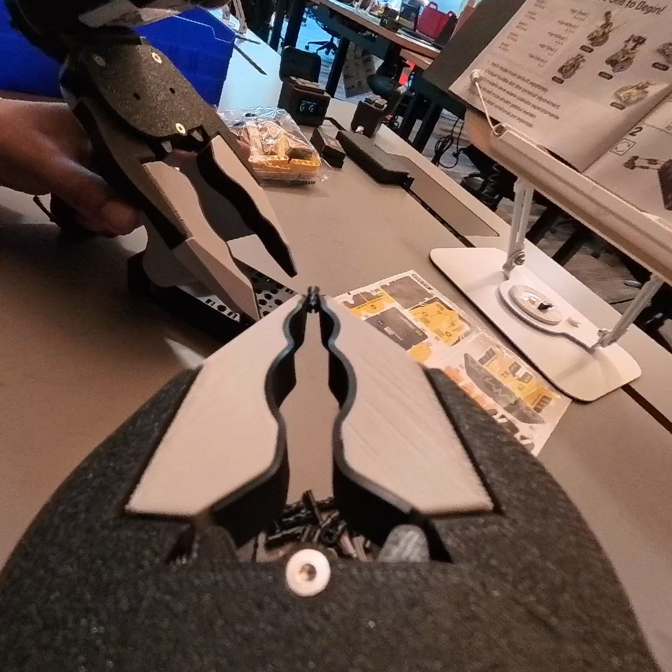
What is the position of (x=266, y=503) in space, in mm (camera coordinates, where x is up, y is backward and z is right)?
(-31, -70, -13)

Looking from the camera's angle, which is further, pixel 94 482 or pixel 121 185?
pixel 121 185

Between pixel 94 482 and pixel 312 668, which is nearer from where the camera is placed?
pixel 312 668

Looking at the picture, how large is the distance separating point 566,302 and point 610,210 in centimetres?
22.8

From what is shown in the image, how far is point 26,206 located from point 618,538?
46.9 cm

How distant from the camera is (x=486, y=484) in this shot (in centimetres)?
7.0

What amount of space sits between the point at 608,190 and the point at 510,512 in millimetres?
316

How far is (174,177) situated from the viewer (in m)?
0.19

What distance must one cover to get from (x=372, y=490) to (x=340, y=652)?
26mm

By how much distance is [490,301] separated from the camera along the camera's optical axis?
16.34 inches

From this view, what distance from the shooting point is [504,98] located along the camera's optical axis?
14.18 inches

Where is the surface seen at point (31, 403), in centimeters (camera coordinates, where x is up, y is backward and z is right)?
(-3.3, -17.4, -14.8)

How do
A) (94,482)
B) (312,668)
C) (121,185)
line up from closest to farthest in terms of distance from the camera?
(312,668) < (94,482) < (121,185)

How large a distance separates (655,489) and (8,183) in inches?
19.34

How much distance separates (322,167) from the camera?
1.485ft

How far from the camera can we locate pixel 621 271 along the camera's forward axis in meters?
3.06

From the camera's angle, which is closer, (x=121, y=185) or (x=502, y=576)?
(x=502, y=576)

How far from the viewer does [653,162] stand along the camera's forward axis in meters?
0.28

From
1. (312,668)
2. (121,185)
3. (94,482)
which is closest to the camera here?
(312,668)

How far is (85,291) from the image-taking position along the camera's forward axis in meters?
0.23

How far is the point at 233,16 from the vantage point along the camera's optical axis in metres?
1.11

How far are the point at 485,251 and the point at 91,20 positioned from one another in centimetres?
46.4

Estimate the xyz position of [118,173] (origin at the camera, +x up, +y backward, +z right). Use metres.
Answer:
(0.076, -0.171, -0.103)
